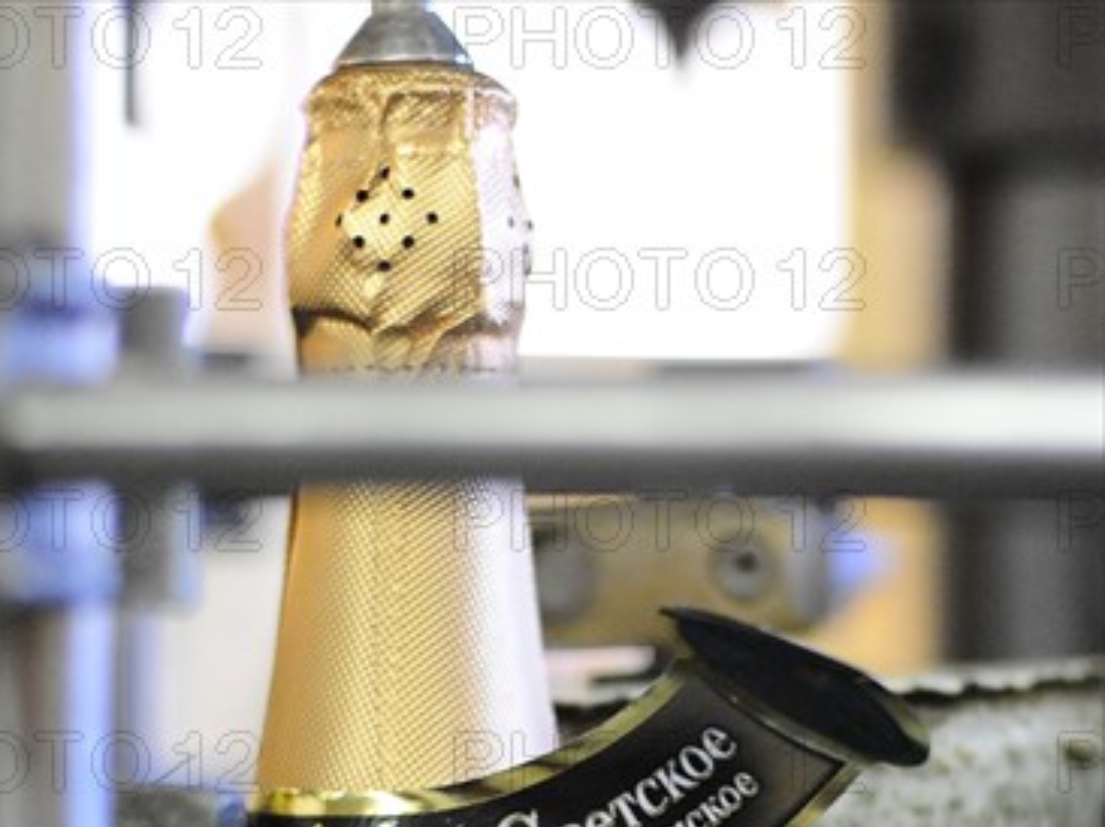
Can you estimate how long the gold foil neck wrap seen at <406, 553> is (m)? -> Roughly 0.119 m.
